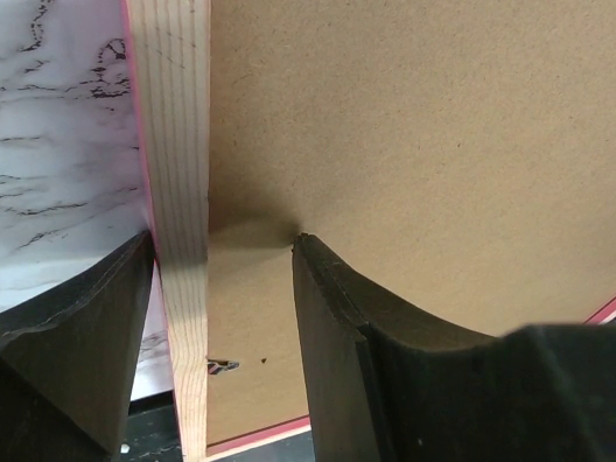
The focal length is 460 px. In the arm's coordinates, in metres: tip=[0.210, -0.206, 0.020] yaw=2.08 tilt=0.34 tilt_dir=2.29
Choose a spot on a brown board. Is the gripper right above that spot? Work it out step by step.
Brown board: pixel (414, 54)
Where the gripper would land: (224, 240)
Gap right in the image ≈ 0.055 m
Gap up in the image ≈ 0.057 m
Image right, in the arm's axes = (cos(yaw), sin(yaw)) = (cos(2.08), sin(2.08)) = (-0.487, 0.873)
Image up, in the arm's axes = (-sin(yaw), cos(yaw)) = (-0.873, -0.487)
Move = gap right × image right + gap up × image up = 0.055 × (-0.487, 0.873) + 0.057 × (-0.873, -0.487) = (-0.077, 0.020) m
Goal = tip + move = (0.210, -0.206) + (-0.077, 0.020) = (0.133, -0.186) m
Length of the move = √((-0.077)² + 0.020²) = 0.080 m
Lined up (within 0.02 m)? 0.080 ≥ 0.02, so no
